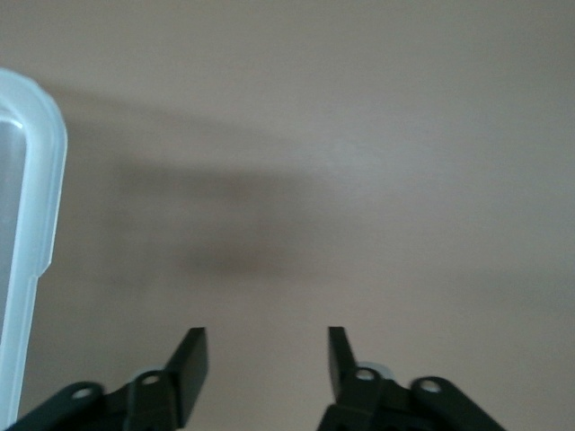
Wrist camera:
How far would I have to move to get from the surface at [249, 82] to the surface at [254, 359] in a straight line? I need it in cm. Number only.
28.7
Distance, the surface at [296, 280] to the surface at [259, 88]? I need it in cm. Number only.
19.7
How far are the surface at [294, 391] and the surface at [451, 74] from each other? I need it in cm. Number only.
36.4
is the camera less than 60 centimeters away from the surface at [294, 391]
Yes
the depth at the surface at [168, 46]? I need it in cm. Number only.
33.5
I want to know how far the surface at [451, 74] is from the camera. I need it in cm. Number only.
33.8
How far does the camera sit from the surface at [296, 280]? I need it in cm. Number only.
36.2
